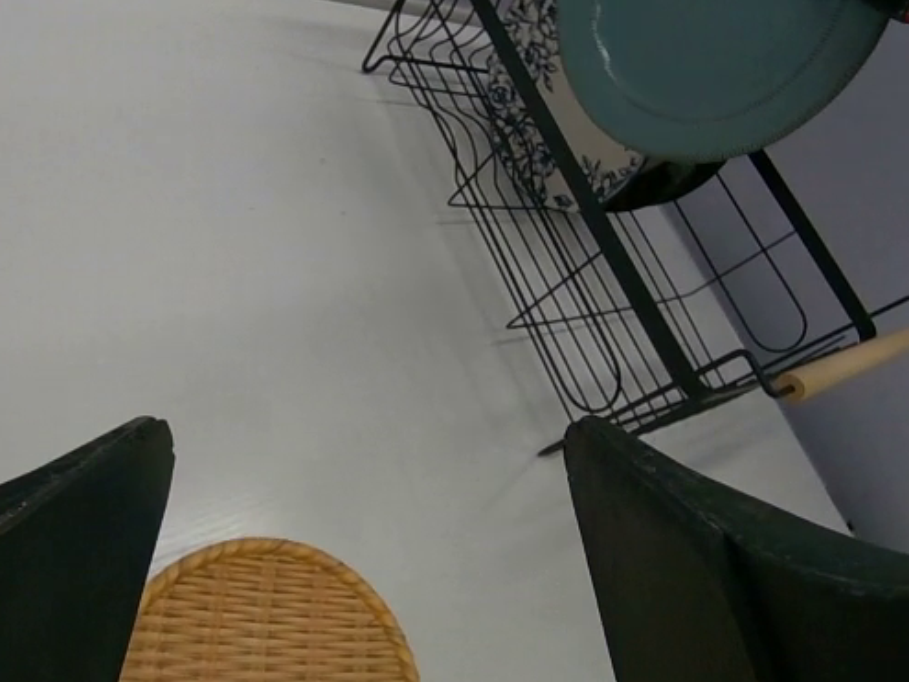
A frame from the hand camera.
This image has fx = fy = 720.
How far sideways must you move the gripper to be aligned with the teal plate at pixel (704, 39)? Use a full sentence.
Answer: The TCP must translate sideways to align with the teal plate at pixel (704, 39), by 0.213 m right.
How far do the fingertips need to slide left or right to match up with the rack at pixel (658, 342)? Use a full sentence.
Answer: The horizontal offset in the image from the tool tip to the rack is 0.170 m right.
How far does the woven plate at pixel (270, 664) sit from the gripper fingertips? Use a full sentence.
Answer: Right now, the woven plate at pixel (270, 664) is 0.265 m from the gripper tips.
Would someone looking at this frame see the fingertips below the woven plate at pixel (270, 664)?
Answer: No.
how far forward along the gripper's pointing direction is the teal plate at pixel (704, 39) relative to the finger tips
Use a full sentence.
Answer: Measured along the approach axis, the fingertips are short of the teal plate at pixel (704, 39) by 0.375 m.
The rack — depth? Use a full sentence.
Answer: In camera coordinates, the rack has a depth of 0.448 m.
